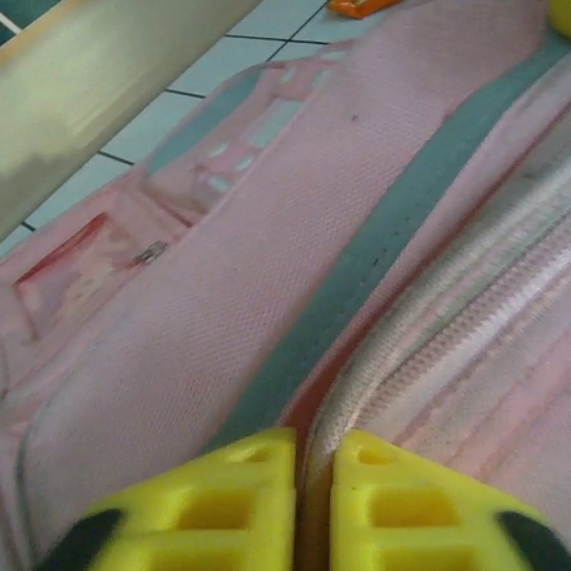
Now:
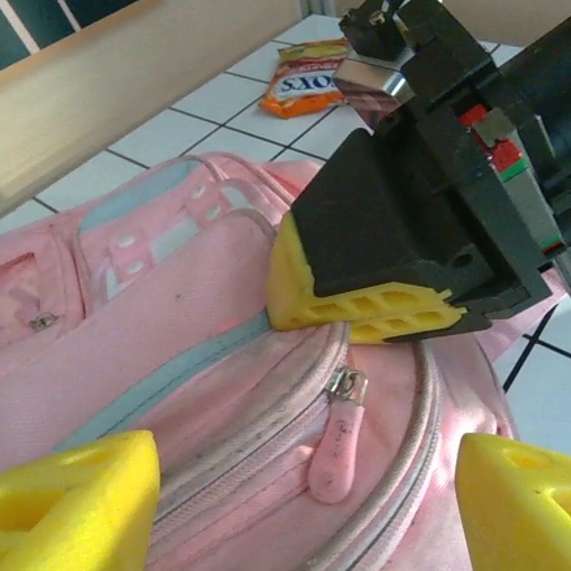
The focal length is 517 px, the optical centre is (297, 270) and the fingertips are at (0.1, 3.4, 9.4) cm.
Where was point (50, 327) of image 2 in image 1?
[163, 253]
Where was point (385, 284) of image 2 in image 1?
out of view
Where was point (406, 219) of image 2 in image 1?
out of view
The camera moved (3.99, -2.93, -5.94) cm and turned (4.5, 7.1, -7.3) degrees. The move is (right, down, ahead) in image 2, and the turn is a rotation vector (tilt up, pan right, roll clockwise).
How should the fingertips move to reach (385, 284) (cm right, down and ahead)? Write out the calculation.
Match in image 1: out of view, so can't triangulate
Depth by eye ≈ 14.5 cm
Right of the camera = (x - centre x) * depth / focal length = (385 - 297) * 14.5 / 517 = 2.5 cm
Down from the camera = (y - centre y) * depth / focal length = (284 - 270) * 14.5 / 517 = 0.4 cm
Offset = (right, down, depth) - fingertips = (2.5, 0.4, 14.5) - (0.1, 3.4, 9.4) = (2.4, -3.0, 5.1) cm
Would closing now pinch that exact spot? no
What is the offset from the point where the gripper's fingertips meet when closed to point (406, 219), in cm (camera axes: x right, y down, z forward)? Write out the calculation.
Match in image 1: out of view, so can't triangulate
Depth by eye ≈ 14.4 cm
Right of the camera = (x - centre x) * depth / focal length = (406 - 297) * 14.4 / 517 = 3.0 cm
Down from the camera = (y - centre y) * depth / focal length = (219 - 270) * 14.4 / 517 = -1.4 cm
Offset = (right, down, depth) - fingertips = (3.0, -1.4, 14.4) - (0.1, 3.4, 9.4) = (2.9, -4.8, 5.0) cm
Would closing now pinch that exact spot? no
